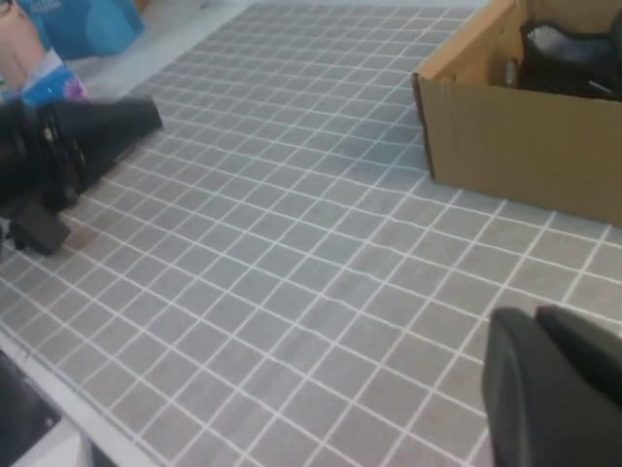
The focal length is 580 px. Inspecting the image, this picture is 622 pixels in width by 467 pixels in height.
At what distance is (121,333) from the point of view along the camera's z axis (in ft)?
1.977

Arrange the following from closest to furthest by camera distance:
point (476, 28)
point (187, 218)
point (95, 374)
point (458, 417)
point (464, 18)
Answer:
point (458, 417) → point (95, 374) → point (476, 28) → point (187, 218) → point (464, 18)

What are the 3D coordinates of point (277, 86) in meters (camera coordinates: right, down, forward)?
(-0.040, -0.246, 0.934)

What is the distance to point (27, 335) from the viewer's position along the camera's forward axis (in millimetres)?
646

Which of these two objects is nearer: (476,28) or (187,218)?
(476,28)

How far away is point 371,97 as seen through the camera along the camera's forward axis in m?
0.817

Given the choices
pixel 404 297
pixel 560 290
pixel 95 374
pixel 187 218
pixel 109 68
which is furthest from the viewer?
pixel 109 68

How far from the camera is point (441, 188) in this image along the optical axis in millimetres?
624

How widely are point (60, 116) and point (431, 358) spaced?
343 mm

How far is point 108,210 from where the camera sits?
31.47 inches

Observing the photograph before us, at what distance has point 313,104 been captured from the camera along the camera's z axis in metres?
0.853

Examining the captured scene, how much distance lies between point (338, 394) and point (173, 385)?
6.17 inches

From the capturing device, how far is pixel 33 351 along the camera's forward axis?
62.1 centimetres

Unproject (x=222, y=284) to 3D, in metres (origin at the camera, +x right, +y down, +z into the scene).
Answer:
(-0.085, 0.046, 0.612)

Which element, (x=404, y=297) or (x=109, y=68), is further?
(x=109, y=68)

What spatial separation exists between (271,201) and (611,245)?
1.192 feet

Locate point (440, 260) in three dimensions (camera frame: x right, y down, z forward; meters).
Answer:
(0.129, 0.018, 0.546)

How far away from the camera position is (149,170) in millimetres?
850

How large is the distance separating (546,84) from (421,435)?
0.422 m

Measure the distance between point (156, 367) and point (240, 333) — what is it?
84mm

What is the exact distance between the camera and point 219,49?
1.133 meters

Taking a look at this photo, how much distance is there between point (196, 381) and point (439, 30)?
0.668 metres

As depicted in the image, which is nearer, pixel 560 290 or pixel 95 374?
pixel 560 290
